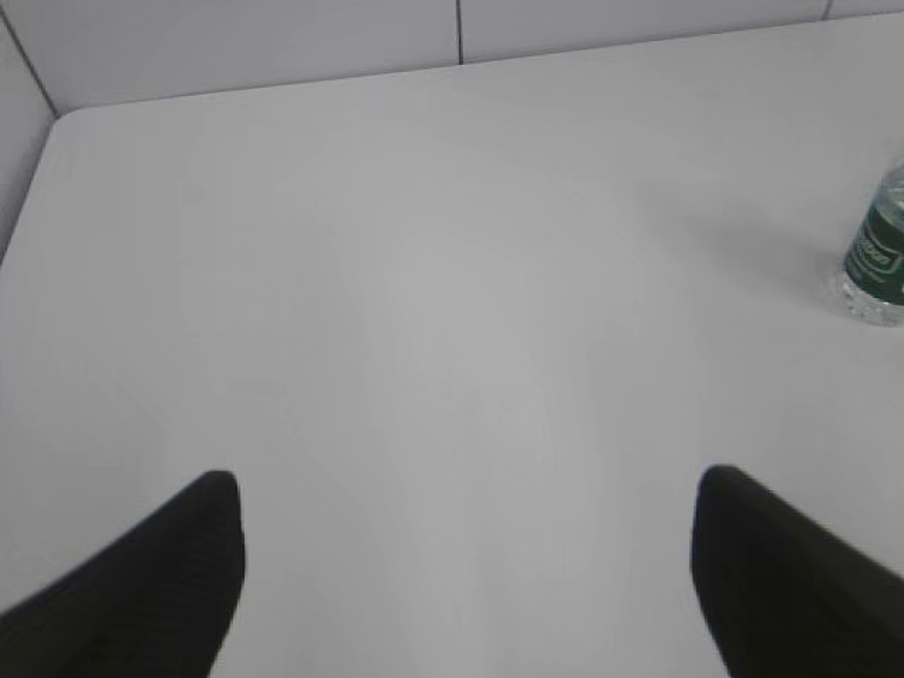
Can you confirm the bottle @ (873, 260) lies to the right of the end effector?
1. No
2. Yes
2

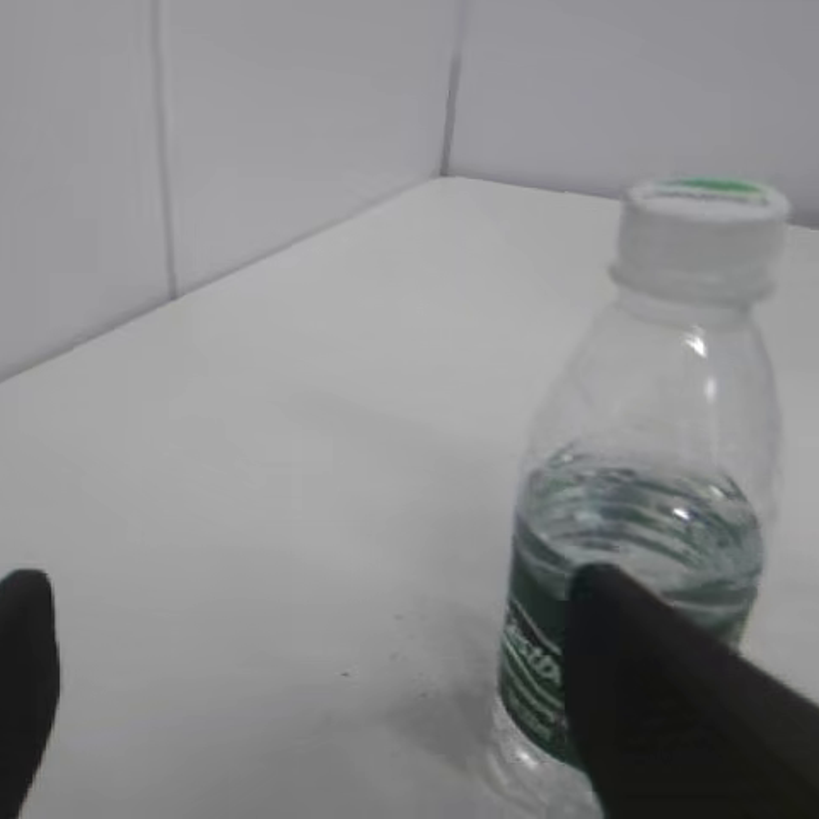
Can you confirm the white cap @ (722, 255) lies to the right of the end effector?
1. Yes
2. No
1

